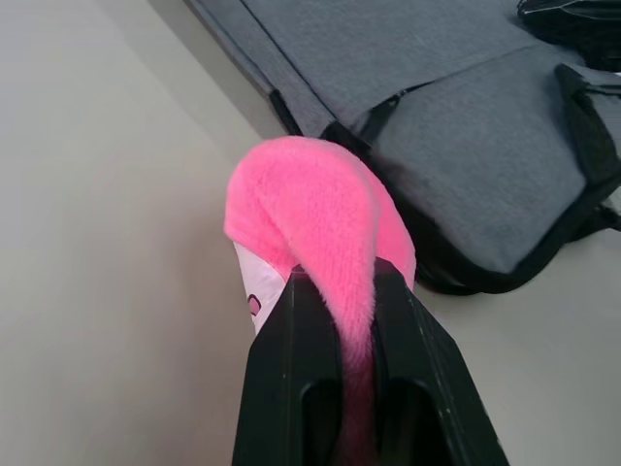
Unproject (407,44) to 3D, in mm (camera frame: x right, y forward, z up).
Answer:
(48, 189, 94)

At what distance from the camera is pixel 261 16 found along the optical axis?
7.19 inches

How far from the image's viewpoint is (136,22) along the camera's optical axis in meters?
0.186

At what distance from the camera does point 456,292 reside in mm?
167

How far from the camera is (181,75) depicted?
179 millimetres

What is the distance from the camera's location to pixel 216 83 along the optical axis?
181mm

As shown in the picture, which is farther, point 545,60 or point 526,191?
point 545,60

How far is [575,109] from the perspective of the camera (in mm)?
199

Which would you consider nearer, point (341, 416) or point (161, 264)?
point (341, 416)

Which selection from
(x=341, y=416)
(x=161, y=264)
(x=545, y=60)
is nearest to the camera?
(x=341, y=416)

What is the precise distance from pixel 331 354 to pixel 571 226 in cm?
16.2

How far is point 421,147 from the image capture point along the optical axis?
16.3cm

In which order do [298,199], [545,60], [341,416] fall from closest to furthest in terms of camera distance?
1. [341,416]
2. [298,199]
3. [545,60]

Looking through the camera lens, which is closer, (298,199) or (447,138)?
(298,199)

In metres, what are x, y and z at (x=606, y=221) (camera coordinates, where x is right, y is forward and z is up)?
(0.148, 0.189, 0.005)

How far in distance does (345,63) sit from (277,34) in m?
0.035

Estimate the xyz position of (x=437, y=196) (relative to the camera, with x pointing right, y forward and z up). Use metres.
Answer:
(0.051, 0.154, 0.015)

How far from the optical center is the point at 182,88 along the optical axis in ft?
0.581

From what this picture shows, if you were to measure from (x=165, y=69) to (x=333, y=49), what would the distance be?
8.0 cm

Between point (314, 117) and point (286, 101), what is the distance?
1.5 centimetres

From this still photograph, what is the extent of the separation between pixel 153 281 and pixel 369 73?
5.07 inches

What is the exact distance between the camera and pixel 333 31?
18.2 centimetres

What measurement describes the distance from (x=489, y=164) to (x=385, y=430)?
0.142 metres
